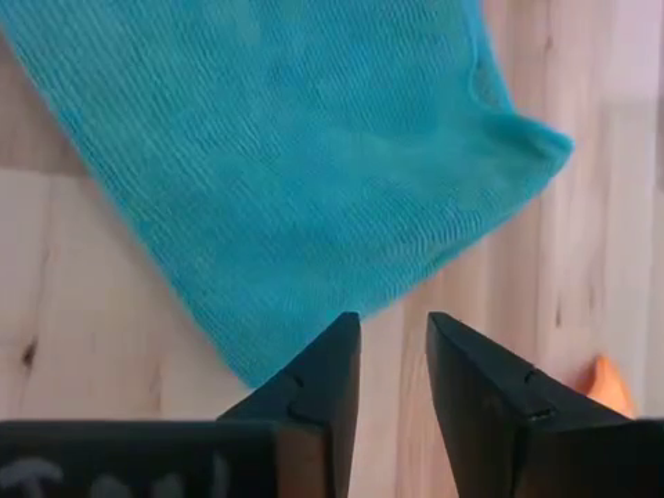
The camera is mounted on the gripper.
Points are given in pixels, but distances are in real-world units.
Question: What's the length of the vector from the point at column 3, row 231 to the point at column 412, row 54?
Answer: 0.142 metres

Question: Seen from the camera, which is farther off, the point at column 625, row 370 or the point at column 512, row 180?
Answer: the point at column 625, row 370

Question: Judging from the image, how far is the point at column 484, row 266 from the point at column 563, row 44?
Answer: 0.122 metres

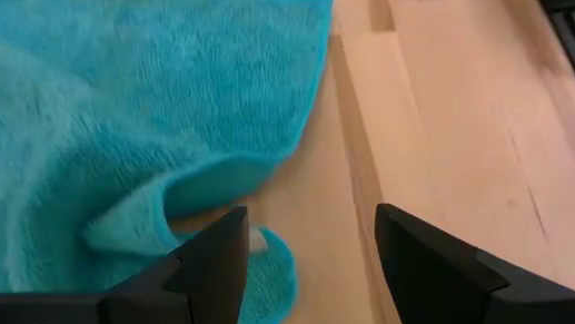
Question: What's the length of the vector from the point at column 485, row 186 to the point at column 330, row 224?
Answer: 0.088 metres

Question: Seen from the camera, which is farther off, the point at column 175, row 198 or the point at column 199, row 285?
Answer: the point at column 175, row 198

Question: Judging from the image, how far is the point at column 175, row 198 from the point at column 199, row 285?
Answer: 0.108 metres

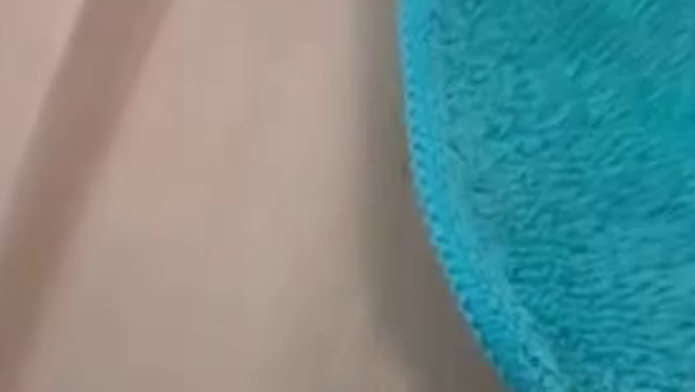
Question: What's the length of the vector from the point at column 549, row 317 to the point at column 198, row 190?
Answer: 0.056 metres

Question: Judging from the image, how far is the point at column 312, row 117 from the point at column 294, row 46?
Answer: 0.012 metres

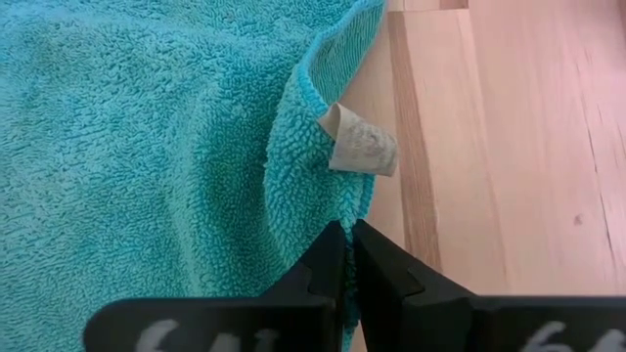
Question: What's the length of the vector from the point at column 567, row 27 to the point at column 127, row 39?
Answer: 0.227 metres

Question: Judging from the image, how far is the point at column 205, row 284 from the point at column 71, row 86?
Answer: 0.116 metres

